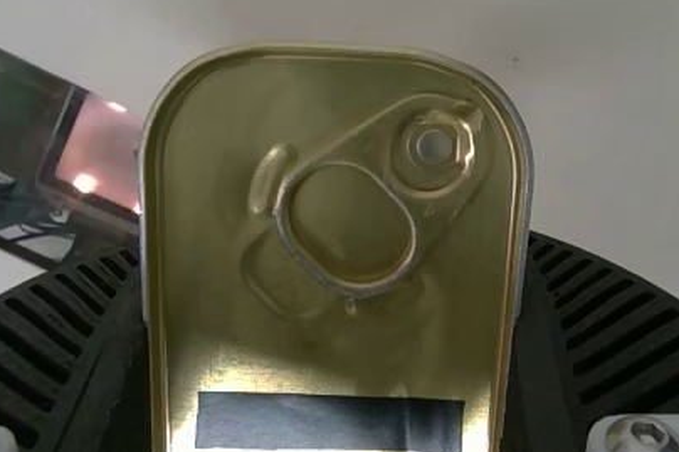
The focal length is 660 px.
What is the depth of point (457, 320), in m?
0.093
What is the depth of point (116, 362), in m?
0.084
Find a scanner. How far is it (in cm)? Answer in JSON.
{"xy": [94, 155], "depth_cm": 21.2}
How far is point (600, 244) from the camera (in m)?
0.214
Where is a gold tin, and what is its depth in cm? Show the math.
Location: (338, 340)
Edge pixels: (148, 327), (511, 327)
Apparent size = 511 − 148 = 363 px
Real size ≈ 5.1 cm
Depth = focal length × real size / apparent size = 660 × 5.1 / 363 = 9.3 cm
